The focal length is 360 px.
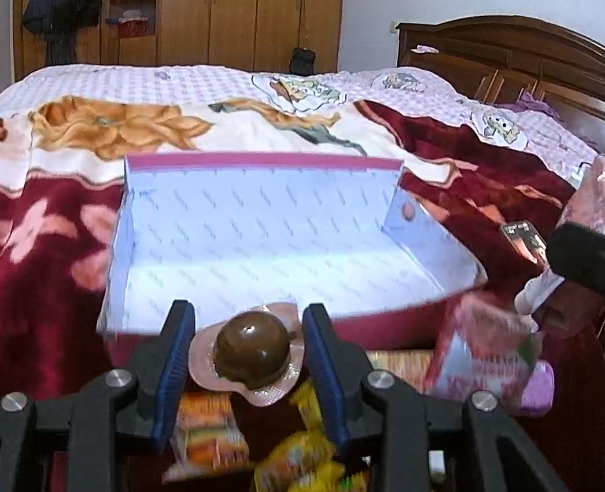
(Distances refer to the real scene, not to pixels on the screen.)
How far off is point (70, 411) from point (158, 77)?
3.433ft

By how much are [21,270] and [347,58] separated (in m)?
3.131

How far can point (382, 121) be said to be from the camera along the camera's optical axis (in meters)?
0.817

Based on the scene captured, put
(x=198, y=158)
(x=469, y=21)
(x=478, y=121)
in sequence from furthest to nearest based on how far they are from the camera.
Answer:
(x=469, y=21) → (x=478, y=121) → (x=198, y=158)

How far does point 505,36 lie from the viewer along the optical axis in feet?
4.540

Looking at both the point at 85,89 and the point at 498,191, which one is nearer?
the point at 498,191

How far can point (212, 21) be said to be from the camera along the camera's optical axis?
2.349m

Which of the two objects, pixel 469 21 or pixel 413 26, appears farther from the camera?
pixel 413 26

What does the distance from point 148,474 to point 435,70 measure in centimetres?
221.6

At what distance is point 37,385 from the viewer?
16.1 centimetres

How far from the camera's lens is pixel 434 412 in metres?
0.075

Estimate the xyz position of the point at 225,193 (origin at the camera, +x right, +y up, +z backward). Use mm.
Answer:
(-70, 49, -319)

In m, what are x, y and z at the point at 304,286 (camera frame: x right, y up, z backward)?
(0.002, -0.034, -0.299)

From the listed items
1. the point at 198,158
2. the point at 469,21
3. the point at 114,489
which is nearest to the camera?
the point at 114,489

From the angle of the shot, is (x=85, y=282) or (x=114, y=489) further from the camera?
(x=85, y=282)

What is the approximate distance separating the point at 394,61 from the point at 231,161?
245.6cm

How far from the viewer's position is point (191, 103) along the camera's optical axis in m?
0.763

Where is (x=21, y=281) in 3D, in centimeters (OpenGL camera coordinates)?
(-21.2, -3.2, -20.8)

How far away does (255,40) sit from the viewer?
2572 mm

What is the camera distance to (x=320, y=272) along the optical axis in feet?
1.047

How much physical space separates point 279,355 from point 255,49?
3.034 m

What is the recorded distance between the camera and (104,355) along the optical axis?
19.7 centimetres

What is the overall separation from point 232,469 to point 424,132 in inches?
31.13
